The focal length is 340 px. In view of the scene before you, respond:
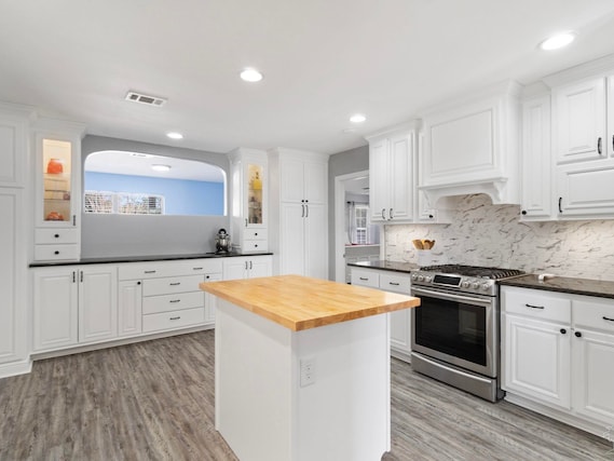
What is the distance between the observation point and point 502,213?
3.12 meters

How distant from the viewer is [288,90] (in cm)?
285

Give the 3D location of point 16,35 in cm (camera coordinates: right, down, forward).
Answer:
(-172, -116, 209)

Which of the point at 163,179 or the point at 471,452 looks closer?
the point at 471,452

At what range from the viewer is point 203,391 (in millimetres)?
2857

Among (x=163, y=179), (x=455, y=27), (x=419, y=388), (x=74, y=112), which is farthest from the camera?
(x=163, y=179)

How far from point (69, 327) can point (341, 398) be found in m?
3.33

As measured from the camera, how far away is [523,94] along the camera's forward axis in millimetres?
2745

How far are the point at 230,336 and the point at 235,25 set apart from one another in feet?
5.97

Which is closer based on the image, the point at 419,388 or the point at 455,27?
the point at 455,27

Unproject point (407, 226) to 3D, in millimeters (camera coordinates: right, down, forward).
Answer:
(1229, -53, 4124)

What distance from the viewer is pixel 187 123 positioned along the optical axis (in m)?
3.76

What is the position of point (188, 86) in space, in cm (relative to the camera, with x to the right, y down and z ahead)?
(-96, -116, 279)

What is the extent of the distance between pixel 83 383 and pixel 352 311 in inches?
110

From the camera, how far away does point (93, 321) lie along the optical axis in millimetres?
3797

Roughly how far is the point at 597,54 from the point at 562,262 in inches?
60.2

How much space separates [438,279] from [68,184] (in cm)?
398

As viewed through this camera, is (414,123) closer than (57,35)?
No

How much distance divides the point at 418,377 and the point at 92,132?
444 cm

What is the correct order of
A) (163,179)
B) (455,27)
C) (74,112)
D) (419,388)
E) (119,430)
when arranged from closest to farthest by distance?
(455,27)
(119,430)
(419,388)
(74,112)
(163,179)

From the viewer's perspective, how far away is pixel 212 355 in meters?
3.66

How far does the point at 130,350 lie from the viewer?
3.88m

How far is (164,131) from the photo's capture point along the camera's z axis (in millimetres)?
4035
